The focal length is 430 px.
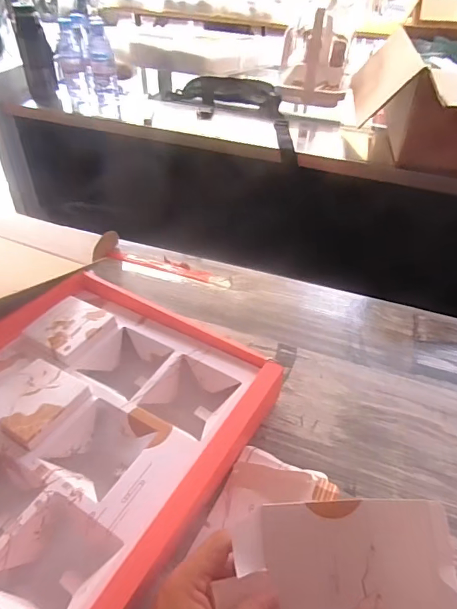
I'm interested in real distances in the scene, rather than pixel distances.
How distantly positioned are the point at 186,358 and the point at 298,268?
826mm

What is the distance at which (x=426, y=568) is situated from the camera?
314mm

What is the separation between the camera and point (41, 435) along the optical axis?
0.446 meters

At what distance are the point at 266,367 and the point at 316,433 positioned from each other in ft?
0.343

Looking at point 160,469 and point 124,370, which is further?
point 124,370

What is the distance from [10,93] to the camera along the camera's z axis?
1.177 m

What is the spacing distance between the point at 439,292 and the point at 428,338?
494mm

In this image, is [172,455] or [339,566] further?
[172,455]

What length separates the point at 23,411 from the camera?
18.13 inches

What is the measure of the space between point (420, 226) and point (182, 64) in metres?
0.856

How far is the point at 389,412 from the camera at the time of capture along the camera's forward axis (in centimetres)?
53.4

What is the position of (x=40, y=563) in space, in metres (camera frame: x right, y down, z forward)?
(-0.174, 0.240, 0.394)

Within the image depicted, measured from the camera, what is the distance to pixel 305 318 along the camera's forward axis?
664 millimetres

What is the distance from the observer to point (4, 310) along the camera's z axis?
1.873ft

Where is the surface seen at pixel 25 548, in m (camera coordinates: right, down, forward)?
(-0.183, 0.221, 0.385)

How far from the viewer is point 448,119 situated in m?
0.851

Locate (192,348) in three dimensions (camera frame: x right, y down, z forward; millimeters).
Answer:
(-46, 56, 541)

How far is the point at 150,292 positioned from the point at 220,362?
0.762 ft

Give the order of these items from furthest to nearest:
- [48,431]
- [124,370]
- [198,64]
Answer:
[198,64] > [124,370] > [48,431]

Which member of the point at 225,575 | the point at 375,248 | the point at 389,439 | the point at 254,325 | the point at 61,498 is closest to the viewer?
the point at 225,575

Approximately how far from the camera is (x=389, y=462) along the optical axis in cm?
48.6

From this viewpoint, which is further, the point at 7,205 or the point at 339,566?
the point at 7,205

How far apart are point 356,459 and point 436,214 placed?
0.737m
